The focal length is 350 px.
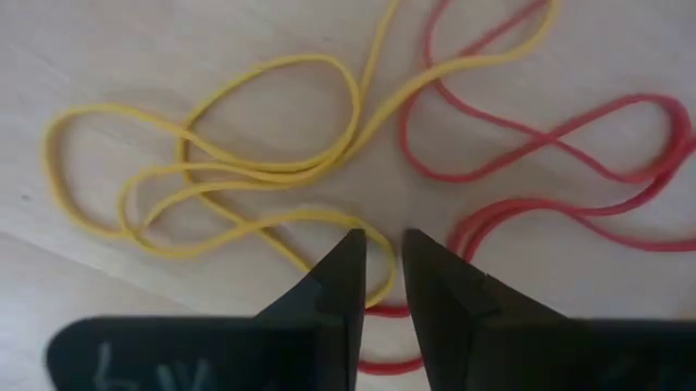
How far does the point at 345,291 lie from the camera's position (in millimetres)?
69

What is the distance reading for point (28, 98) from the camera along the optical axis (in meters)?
0.096

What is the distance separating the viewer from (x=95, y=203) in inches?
4.14

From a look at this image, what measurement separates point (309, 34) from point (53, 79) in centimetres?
7.0

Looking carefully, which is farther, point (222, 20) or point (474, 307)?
point (222, 20)

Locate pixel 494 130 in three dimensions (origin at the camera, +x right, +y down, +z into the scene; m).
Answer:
(0.040, -0.017, 0.095)

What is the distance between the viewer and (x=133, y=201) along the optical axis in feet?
0.343

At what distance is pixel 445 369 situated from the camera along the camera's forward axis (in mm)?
75

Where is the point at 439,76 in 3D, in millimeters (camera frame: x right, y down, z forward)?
(24, -31, 91)

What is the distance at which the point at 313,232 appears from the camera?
10.7 cm

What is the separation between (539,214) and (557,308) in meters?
0.034

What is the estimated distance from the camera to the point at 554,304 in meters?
0.112

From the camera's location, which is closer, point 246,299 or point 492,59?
point 492,59

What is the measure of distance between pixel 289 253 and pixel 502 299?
0.063 metres

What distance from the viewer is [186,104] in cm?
9.5

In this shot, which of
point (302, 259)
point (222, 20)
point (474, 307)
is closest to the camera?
point (474, 307)

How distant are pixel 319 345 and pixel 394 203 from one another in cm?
6.4
